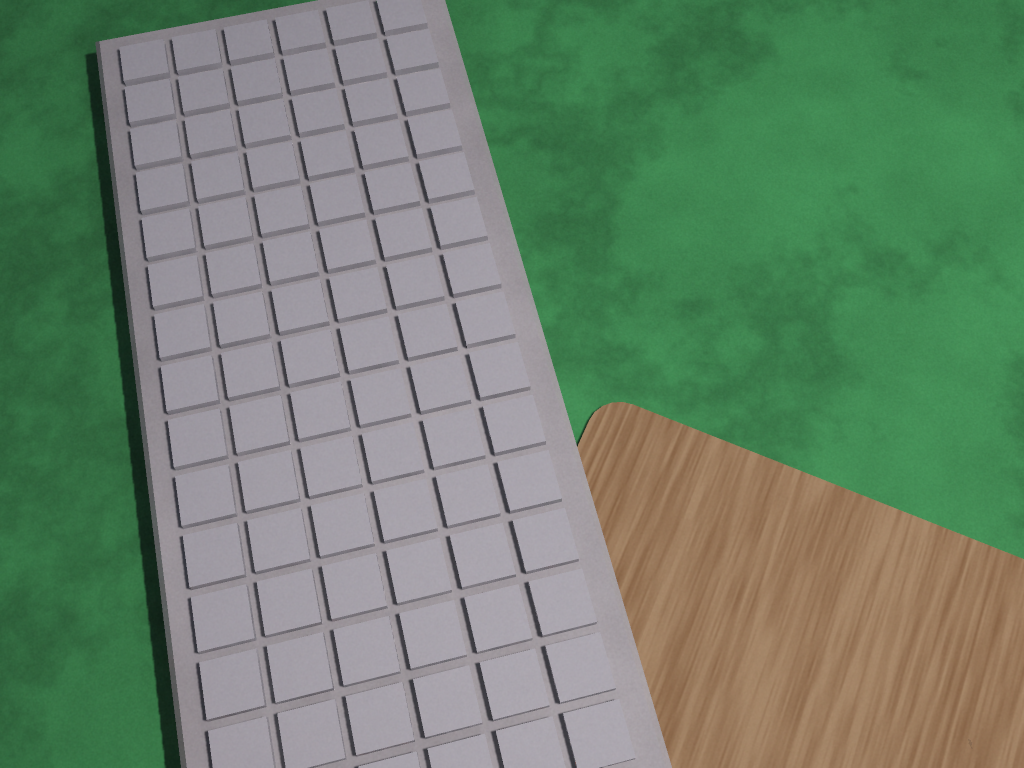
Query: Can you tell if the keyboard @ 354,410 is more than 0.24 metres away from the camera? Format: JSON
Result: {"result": true}
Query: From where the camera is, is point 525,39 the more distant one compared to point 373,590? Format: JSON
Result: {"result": true}
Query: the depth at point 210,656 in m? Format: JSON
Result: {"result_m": 0.316}
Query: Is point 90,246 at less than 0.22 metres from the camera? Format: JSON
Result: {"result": false}
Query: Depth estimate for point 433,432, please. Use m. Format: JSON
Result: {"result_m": 0.342}
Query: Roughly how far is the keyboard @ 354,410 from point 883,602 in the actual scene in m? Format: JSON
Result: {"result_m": 0.171}
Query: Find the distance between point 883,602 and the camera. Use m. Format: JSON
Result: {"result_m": 0.336}
